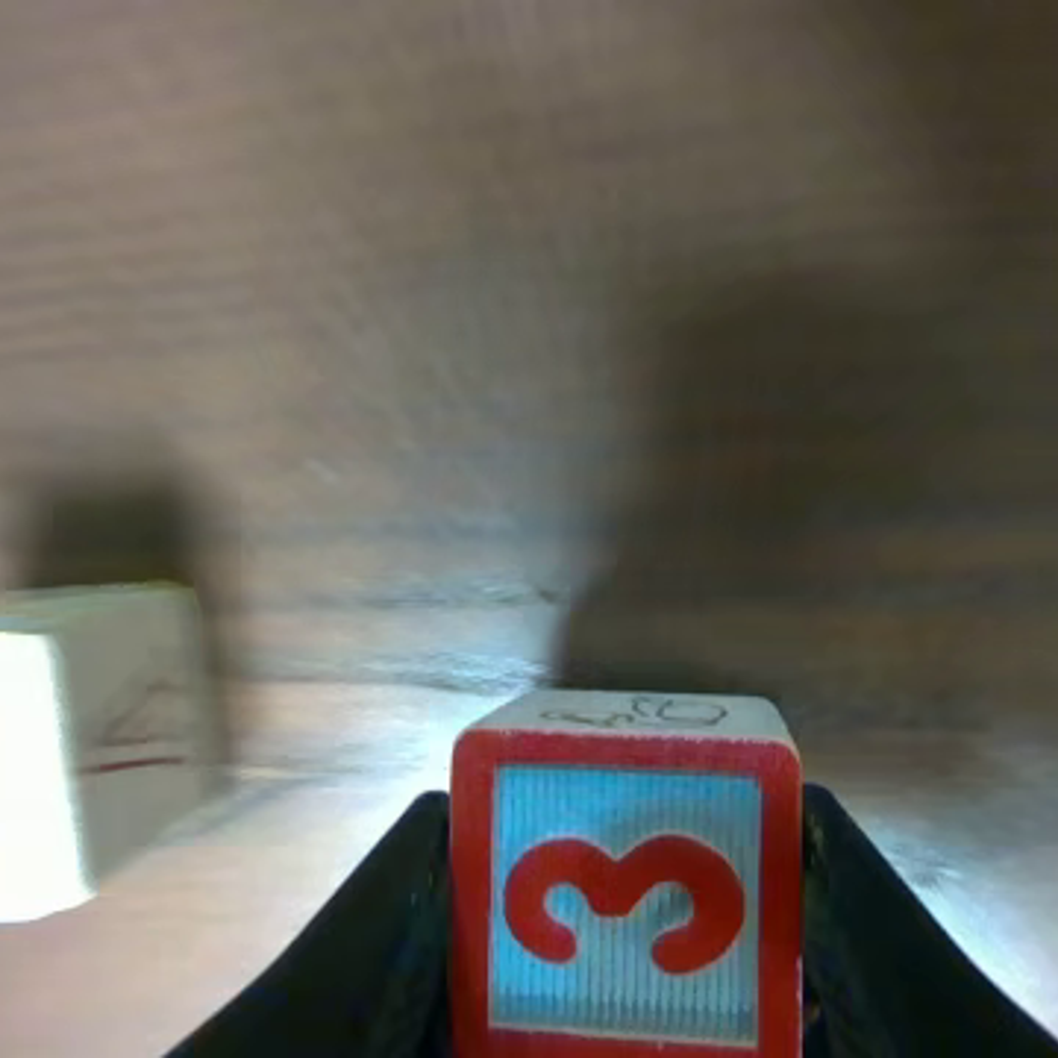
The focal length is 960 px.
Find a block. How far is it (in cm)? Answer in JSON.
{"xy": [627, 792], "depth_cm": 7.7}
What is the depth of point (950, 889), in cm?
11.1
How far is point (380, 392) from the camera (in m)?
0.117
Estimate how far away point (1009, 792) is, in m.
0.109
